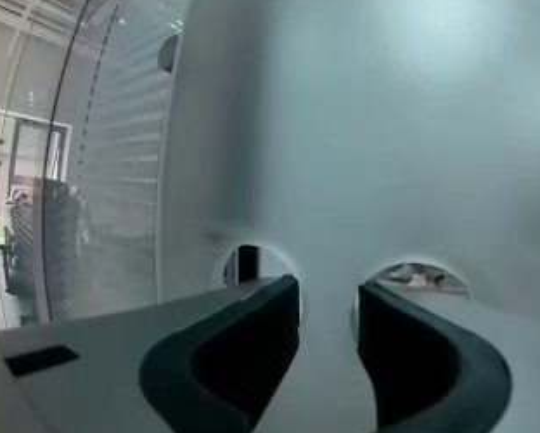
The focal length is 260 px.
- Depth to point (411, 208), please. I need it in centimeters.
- 11.2 cm
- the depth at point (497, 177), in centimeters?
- 9.1 cm
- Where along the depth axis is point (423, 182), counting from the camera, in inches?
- 4.2 in
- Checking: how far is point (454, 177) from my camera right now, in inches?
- 4.0 in
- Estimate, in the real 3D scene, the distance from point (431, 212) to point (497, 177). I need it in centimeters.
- 3.7 cm
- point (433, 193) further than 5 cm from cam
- Yep
